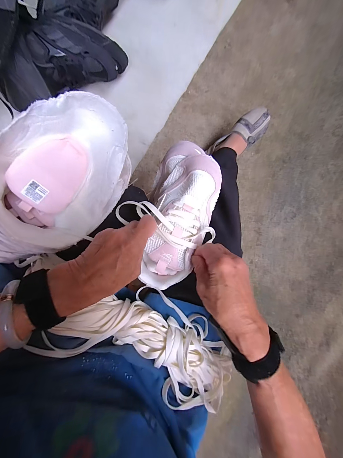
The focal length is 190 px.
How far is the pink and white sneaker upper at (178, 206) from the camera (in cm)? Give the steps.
Opposite edges: (186, 140), (166, 289)
Physical size ≈ 25.6 cm
Apparent size = √((186 - 166)² + (289 - 140)²) = 150 px
Distance from the camera = focal length · physical size / apparent size = 190 · 25.6 / 150 = 32.4 cm
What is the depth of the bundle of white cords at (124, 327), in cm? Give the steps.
Opposite edges: (42, 331), (220, 403)
Physical size ≈ 30.4 cm
Apparent size = √((220 - 42)² + (403 - 331)²) = 192 px
Distance from the camera = focal length · physical size / apparent size = 190 · 30.4 / 192 = 30.1 cm
